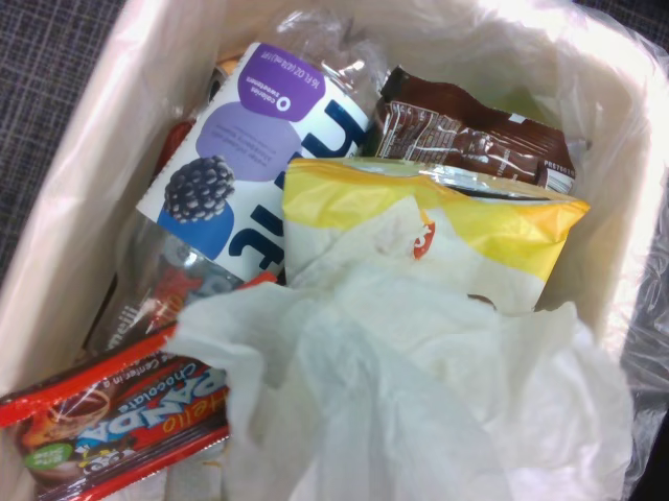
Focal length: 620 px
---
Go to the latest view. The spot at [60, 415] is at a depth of 20.3 centimetres.
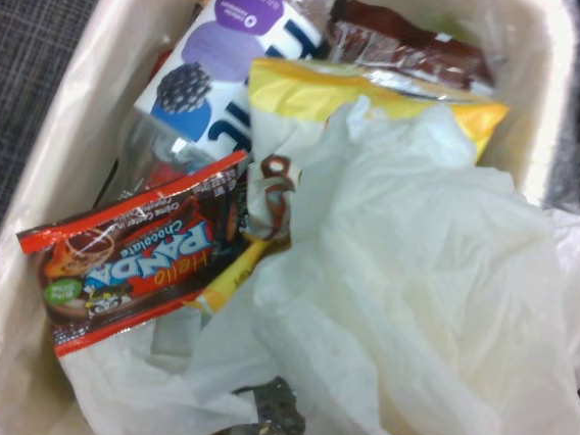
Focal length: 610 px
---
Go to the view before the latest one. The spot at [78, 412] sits 20.6 centimetres from the camera.
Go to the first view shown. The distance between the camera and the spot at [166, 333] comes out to 20.7 centimetres.
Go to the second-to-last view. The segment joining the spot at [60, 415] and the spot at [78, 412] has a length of 0.6 centimetres.
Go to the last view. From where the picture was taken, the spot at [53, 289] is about 25.1 centimetres away.
